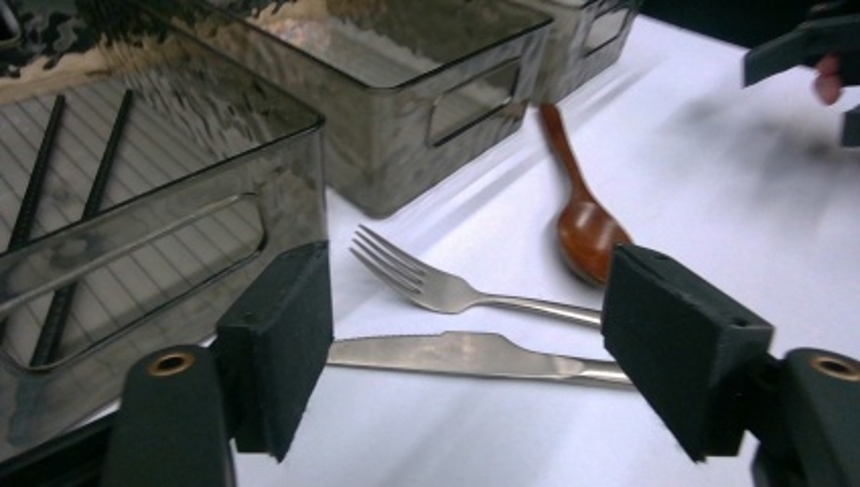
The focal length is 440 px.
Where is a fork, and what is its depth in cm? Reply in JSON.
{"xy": [437, 289], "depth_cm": 21.2}
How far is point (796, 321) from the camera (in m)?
0.223
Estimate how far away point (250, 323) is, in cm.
6.9
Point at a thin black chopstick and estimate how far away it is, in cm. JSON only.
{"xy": [45, 350], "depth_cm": 17.1}
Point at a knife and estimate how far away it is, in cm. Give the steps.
Location: (469, 354)
Edges: (480, 377), (483, 334)
Size in pixels = √((483 − 480)² + (377 − 334)²) = 43 px
Physical size ≈ 2.0 cm
Depth = focal length × physical size ÷ size in pixels = 440 × 2.0 ÷ 43 = 20.5 cm
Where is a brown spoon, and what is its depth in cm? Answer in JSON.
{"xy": [593, 232], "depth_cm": 22.9}
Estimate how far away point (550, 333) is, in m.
0.203
